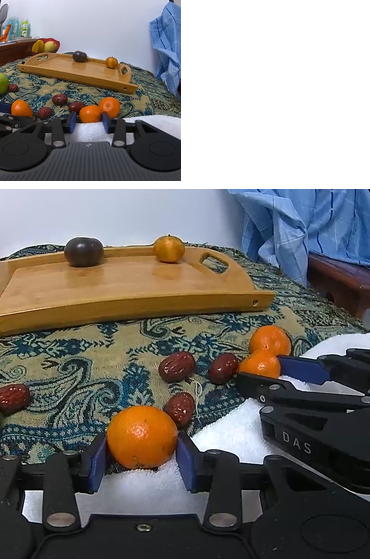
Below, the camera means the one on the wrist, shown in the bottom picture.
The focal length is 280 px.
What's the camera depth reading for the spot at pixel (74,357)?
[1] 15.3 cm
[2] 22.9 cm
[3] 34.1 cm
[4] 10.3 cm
2
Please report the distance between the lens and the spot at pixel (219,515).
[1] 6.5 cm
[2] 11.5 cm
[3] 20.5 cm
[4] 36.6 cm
1
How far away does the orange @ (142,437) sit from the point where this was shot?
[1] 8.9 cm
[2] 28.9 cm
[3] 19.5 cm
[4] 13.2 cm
4
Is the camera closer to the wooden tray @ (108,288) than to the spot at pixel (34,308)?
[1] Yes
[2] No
2
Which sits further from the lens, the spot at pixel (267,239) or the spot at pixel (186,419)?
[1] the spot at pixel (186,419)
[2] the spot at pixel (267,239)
2
